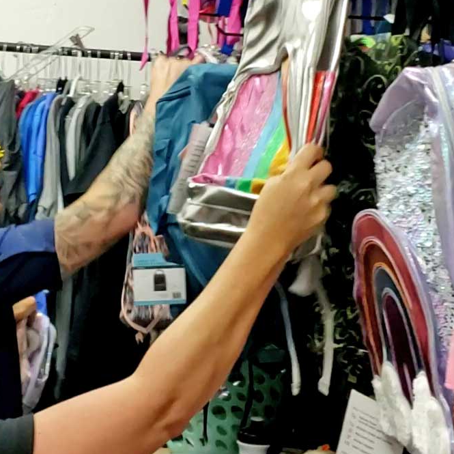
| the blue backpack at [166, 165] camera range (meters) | 2.037 |
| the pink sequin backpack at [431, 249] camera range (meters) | 1.473 |
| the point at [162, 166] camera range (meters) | 2.040 |
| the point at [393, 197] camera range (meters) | 1.537 |
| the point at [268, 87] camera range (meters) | 1.746 |
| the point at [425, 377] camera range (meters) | 1.478 |
